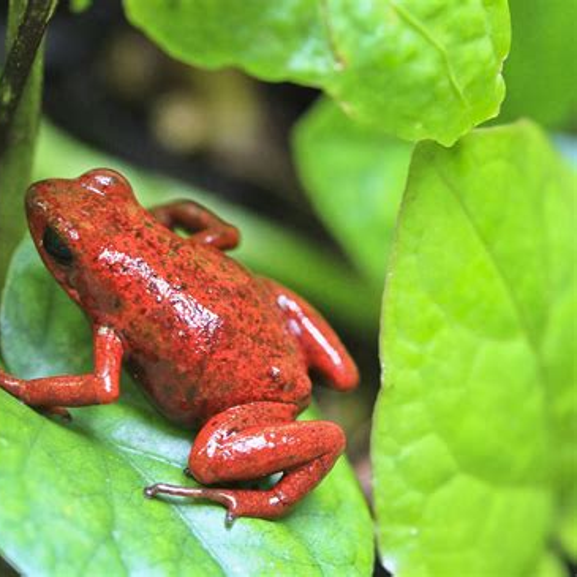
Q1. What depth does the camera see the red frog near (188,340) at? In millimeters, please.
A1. Roughly 92mm.

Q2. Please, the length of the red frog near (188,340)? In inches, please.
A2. My estimate is 0.9in.

